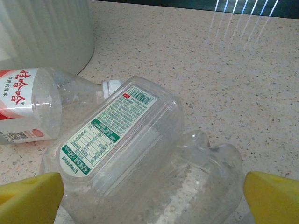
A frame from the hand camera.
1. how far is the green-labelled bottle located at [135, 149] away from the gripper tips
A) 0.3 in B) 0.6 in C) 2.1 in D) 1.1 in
D
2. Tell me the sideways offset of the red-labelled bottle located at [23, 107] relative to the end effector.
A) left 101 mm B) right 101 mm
A
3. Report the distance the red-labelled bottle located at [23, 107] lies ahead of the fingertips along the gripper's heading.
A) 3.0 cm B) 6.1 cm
B
